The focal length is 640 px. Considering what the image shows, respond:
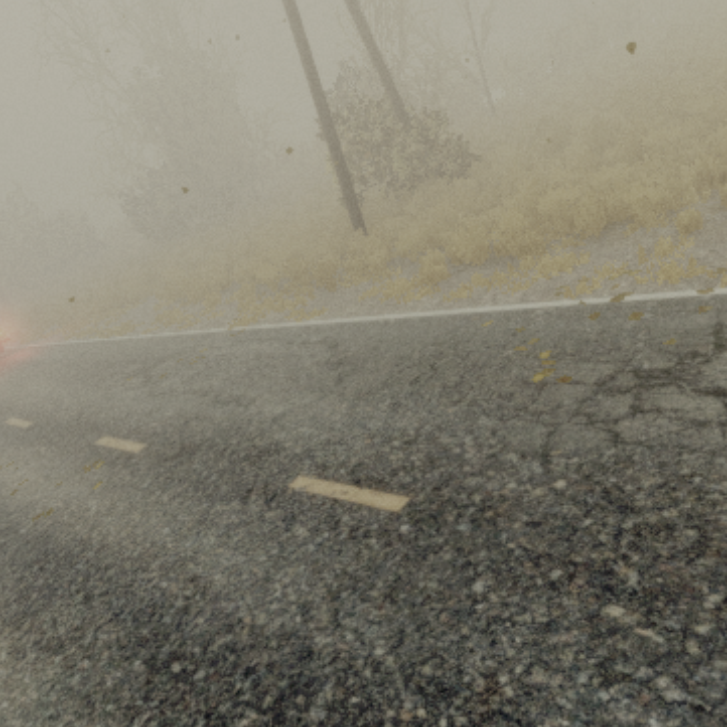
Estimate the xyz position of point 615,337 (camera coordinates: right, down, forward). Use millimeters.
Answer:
(2438, -227, 6189)

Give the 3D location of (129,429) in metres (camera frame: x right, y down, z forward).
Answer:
(-3.45, 1.04, 9.72)

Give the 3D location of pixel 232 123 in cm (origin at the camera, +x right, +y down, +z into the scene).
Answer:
(-513, -932, 2773)

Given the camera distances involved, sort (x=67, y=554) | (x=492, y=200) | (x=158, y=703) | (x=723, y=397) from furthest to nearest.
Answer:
1. (x=492, y=200)
2. (x=67, y=554)
3. (x=723, y=397)
4. (x=158, y=703)

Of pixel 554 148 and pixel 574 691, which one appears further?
pixel 554 148

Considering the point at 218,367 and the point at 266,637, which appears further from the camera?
the point at 218,367

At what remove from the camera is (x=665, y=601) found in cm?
324

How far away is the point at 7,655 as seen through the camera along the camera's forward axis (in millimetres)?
5708

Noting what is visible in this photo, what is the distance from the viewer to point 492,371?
259 inches

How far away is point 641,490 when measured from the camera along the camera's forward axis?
4.08 m

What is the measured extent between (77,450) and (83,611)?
460 cm

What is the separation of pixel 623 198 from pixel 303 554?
738 centimetres

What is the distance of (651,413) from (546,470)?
924 millimetres

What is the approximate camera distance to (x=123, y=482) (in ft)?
26.3

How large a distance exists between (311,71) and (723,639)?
14.0 m

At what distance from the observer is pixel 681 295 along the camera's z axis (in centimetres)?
650

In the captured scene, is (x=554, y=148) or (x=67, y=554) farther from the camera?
(x=554, y=148)

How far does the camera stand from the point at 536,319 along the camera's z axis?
739cm

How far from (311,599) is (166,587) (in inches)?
66.2

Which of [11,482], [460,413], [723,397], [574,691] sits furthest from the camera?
[11,482]

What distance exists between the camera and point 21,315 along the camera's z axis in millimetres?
30828
